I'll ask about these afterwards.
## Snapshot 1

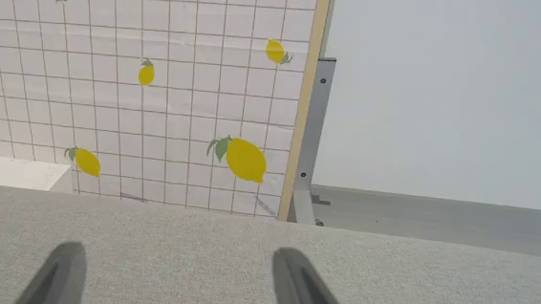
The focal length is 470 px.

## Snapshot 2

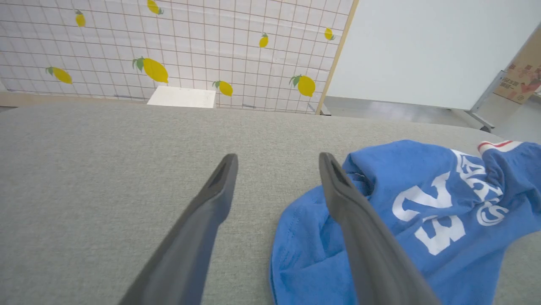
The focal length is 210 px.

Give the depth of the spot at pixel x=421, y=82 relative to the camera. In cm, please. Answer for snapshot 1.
107.8 cm.

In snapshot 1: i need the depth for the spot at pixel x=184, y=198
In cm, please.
97.0 cm.

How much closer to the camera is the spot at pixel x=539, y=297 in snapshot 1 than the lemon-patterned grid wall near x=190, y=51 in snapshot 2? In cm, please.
31.1 cm.

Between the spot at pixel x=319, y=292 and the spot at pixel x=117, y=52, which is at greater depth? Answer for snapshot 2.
The spot at pixel x=117, y=52.

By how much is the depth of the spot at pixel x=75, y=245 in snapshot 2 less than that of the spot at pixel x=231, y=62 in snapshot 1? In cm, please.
71.5 cm.

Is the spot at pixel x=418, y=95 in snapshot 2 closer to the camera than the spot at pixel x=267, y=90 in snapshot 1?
No.

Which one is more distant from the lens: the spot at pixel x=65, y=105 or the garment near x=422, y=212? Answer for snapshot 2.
The spot at pixel x=65, y=105.

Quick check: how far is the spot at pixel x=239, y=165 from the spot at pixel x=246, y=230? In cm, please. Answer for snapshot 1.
51.8 cm.

